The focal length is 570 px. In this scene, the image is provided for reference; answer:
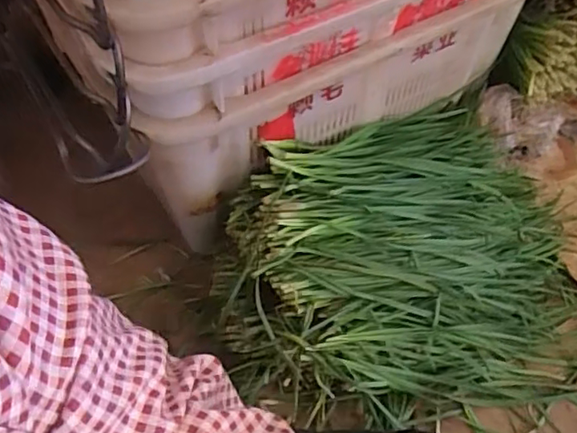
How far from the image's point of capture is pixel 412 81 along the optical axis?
87.2 centimetres

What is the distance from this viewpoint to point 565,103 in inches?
45.92

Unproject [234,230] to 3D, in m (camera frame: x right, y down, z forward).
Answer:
(-0.073, 0.019, 0.781)

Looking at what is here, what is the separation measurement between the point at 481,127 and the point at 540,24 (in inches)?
7.30

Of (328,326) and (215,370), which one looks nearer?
(215,370)

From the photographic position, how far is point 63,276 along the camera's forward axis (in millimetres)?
257

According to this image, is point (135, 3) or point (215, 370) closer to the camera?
point (215, 370)

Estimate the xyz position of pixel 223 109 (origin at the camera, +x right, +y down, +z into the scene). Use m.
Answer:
(-0.073, -0.120, 0.648)

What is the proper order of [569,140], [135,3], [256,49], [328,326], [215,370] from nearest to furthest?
[215,370] → [135,3] → [256,49] → [328,326] → [569,140]

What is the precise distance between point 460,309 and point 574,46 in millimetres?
476

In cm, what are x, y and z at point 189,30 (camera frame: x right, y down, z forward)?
(-9.3, -17.5, 54.6)

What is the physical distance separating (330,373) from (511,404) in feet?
0.930

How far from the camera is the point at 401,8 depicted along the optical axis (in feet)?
2.363

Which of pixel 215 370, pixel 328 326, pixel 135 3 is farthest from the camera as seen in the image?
pixel 328 326

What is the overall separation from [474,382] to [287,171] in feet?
1.364

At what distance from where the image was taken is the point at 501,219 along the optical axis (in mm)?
902

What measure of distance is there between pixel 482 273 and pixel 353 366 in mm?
253

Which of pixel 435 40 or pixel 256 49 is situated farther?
pixel 435 40

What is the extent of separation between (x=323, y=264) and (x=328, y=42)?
11.13 inches

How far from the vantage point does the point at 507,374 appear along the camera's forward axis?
33.34 inches

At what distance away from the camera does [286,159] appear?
0.757 m

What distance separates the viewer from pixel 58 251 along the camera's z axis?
265 millimetres

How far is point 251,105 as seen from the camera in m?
0.669
